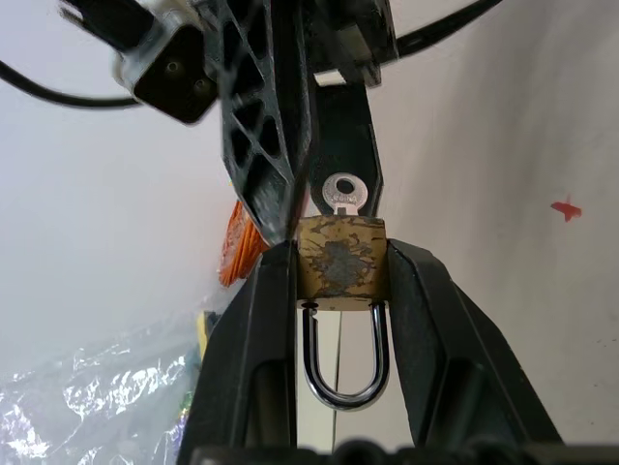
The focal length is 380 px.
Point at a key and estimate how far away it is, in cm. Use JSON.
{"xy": [340, 194], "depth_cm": 11.6}
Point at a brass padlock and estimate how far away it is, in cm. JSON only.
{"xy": [340, 268], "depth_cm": 9.1}
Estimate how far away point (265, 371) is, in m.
0.06
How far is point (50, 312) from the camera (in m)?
0.55
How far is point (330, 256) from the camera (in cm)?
9.2
